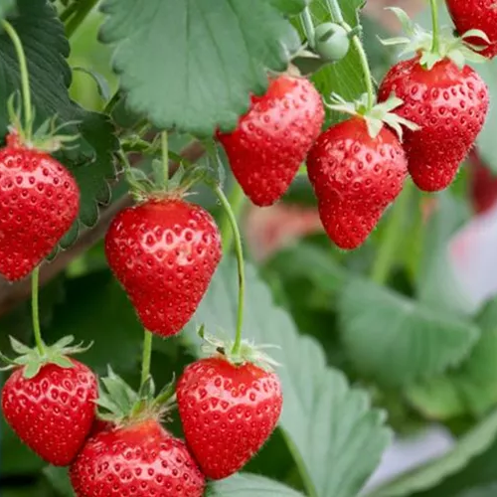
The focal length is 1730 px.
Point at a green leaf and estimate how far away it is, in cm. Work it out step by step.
Location: (400, 335)
Edge pixels: (340, 316), (467, 355)
Apparent span = √((467 - 340)² + (355 - 316)²) = 133 px
Real span ≈ 5.9 cm
Depth = focal length × real span / apparent span = 1730 × 5.9 / 133 = 76.7 cm
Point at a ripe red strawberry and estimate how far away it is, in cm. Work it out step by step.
Location: (21, 206)
Edge pixels: (17, 135), (19, 278)
Apparent span = √((19 - 17)² + (278 - 135)²) = 143 px
Real span ≈ 3.7 cm
Depth = focal length × real span / apparent span = 1730 × 3.7 / 143 = 44.8 cm
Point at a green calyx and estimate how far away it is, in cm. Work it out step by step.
Location: (440, 48)
Edge pixels: (381, 40), (487, 58)
Apparent span = √((487 - 381)² + (58 - 40)²) = 108 px
Real span ≈ 2.9 cm
Depth = focal length × real span / apparent span = 1730 × 2.9 / 108 = 46.5 cm
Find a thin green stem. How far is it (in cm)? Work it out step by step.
Location: (239, 264)
Edge pixels: (217, 185), (237, 352)
Apparent span = √((237 - 217)² + (352 - 185)²) = 168 px
Real span ≈ 4.6 cm
Depth = focal length × real span / apparent span = 1730 × 4.6 / 168 = 47.4 cm
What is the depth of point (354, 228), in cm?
46.5
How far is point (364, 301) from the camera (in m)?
0.778
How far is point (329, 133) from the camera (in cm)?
46.6
